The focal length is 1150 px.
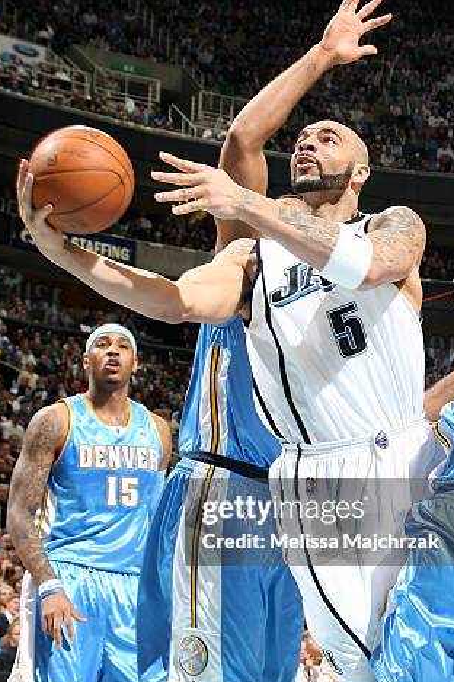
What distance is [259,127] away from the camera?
4.06 m

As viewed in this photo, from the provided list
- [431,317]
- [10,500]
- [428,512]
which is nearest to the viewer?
[428,512]

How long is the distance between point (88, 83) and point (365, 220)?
827 inches

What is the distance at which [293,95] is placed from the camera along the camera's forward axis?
4041mm

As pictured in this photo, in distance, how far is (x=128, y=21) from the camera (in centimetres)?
2752

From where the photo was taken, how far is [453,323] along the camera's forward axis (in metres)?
26.1

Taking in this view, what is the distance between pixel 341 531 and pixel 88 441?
7.17 ft

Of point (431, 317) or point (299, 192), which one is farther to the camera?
point (431, 317)

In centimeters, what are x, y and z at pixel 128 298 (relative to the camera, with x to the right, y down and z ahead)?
(-29, -13, 344)

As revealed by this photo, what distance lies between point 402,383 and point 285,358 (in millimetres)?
372

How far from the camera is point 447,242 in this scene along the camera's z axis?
29026 mm

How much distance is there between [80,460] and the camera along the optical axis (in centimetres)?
535

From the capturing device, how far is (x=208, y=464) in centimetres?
396

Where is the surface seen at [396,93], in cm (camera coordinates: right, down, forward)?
(427, -623, 2911)

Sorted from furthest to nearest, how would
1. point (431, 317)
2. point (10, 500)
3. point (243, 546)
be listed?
1. point (431, 317)
2. point (10, 500)
3. point (243, 546)

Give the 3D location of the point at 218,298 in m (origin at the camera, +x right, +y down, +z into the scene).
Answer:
(-0.03, -0.13, 3.64)

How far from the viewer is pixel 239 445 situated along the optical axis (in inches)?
157

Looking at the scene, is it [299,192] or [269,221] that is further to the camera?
[299,192]

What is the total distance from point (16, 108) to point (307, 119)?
8.58m

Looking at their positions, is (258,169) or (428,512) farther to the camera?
(258,169)

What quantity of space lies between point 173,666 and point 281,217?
61.5 inches

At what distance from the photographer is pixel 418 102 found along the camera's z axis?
95.0 feet

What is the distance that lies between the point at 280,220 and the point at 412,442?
0.85 m
